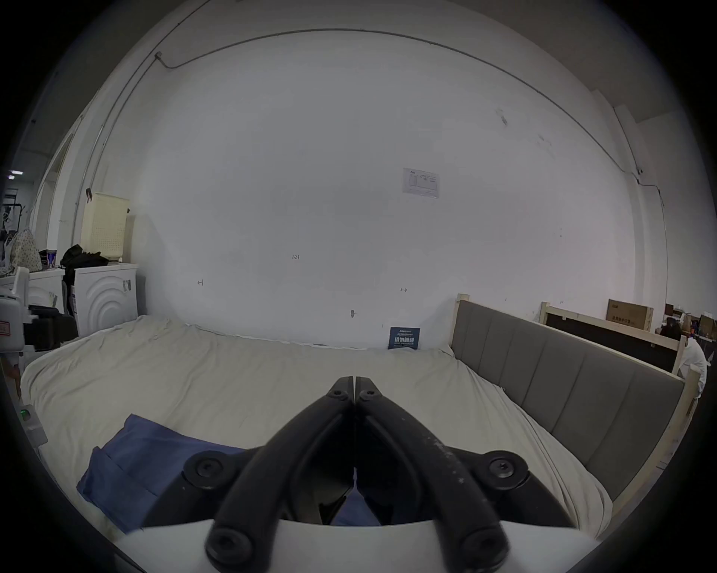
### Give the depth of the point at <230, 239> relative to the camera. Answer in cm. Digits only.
108.8

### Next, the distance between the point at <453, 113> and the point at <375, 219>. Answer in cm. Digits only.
104.5

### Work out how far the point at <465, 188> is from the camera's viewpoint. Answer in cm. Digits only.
113.7

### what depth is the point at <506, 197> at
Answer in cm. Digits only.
115.2

